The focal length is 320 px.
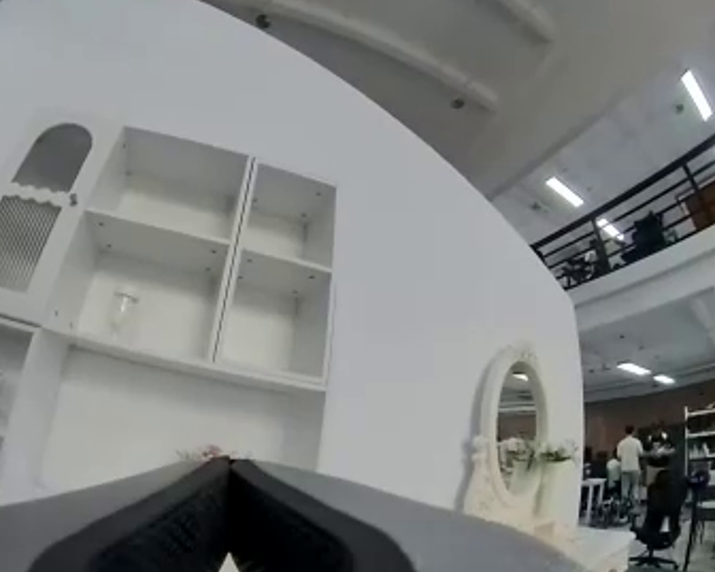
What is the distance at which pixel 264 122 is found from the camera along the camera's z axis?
1.24 m

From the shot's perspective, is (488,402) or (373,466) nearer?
(373,466)

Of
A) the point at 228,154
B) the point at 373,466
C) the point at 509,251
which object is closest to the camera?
the point at 228,154

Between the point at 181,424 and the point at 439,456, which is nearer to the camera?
the point at 181,424

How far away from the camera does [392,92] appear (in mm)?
4405

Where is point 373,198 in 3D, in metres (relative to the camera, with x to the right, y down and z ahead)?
(0.075, -0.363, 1.389)

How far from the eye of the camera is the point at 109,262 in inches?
29.54

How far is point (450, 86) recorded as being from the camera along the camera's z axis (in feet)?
14.88

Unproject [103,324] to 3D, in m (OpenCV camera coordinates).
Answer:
(-0.687, 0.103, 0.690)

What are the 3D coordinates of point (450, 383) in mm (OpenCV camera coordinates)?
(372, 370, 1289)

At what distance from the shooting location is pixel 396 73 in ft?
14.38

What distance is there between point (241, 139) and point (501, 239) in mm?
1440

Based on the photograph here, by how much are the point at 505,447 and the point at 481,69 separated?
4.95 meters

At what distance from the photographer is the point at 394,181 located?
1.51 metres

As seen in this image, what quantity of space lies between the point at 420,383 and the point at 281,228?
0.75 metres

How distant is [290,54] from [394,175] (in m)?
0.89

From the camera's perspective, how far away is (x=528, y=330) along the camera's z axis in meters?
1.72

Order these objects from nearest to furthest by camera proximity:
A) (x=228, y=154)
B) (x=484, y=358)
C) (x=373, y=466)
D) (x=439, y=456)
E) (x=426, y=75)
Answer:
(x=228, y=154) → (x=373, y=466) → (x=439, y=456) → (x=484, y=358) → (x=426, y=75)

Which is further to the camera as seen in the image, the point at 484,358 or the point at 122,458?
the point at 484,358

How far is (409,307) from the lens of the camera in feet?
4.22

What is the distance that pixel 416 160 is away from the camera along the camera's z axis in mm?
1684

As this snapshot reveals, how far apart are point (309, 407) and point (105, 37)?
1.83 m

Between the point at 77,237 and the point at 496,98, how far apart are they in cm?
561.4
